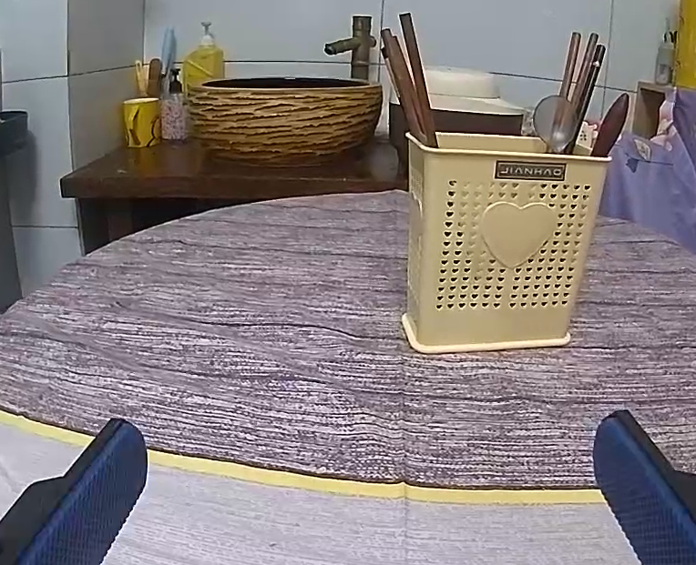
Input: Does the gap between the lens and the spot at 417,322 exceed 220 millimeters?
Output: yes
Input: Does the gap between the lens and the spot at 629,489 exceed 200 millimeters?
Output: no
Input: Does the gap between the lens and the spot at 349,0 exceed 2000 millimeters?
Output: no
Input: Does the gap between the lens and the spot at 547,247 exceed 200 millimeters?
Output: yes
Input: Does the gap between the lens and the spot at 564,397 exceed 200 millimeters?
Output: yes
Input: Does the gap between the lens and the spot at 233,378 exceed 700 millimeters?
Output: no
